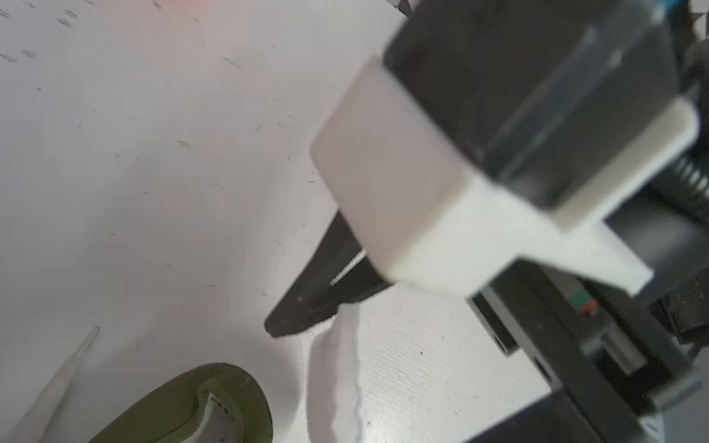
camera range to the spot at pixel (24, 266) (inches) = 9.2
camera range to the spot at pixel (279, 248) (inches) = 12.7
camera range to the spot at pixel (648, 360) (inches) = 4.4
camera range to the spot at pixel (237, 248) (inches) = 12.0
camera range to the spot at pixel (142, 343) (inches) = 9.8
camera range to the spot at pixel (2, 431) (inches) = 7.9
